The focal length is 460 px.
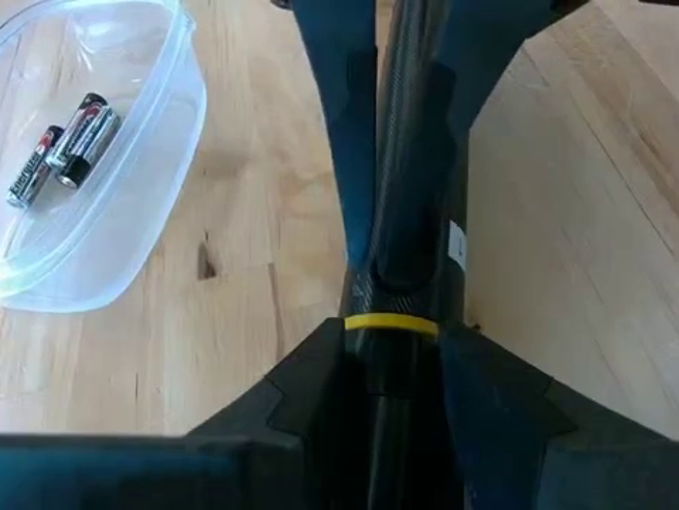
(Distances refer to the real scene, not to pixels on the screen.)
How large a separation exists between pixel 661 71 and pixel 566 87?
38 mm

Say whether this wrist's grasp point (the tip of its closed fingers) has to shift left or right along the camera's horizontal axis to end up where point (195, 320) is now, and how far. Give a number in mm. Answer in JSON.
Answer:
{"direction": "left", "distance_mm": 61}

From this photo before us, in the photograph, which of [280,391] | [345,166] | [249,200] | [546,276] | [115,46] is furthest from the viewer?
[115,46]

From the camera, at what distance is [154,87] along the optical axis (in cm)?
19.0

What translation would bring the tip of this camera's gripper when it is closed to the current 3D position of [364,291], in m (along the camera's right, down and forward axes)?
(-0.006, -0.011, -0.003)

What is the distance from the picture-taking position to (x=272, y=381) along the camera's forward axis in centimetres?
7.3

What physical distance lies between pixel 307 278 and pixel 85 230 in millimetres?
85

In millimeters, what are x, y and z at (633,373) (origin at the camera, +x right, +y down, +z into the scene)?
(83, 33, 127)

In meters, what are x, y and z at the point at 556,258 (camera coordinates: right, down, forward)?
(0.070, 0.001, 0.146)

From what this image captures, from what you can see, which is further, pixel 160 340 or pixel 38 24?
pixel 38 24

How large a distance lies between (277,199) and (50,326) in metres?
0.09

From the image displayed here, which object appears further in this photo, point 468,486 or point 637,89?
point 637,89

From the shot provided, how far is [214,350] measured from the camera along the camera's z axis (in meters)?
0.15

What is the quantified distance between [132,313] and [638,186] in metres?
0.18

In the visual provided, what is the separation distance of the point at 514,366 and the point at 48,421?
142 millimetres

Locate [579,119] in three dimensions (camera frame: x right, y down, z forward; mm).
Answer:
(90, -51, 169)

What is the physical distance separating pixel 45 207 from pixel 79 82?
0.248 ft

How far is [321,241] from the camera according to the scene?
0.16 m

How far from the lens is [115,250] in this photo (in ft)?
0.57

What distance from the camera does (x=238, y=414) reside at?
6.3cm

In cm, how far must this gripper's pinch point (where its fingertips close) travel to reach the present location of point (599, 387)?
6.6

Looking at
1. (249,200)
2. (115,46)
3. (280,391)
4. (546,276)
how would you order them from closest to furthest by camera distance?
(280,391), (546,276), (249,200), (115,46)

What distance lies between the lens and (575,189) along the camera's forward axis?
15.6 centimetres

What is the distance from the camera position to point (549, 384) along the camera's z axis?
2.79 inches

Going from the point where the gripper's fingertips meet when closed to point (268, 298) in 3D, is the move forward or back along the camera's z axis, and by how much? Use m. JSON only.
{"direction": "forward", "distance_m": 0.044}

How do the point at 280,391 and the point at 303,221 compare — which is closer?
the point at 280,391

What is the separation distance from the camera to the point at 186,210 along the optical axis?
17.7cm
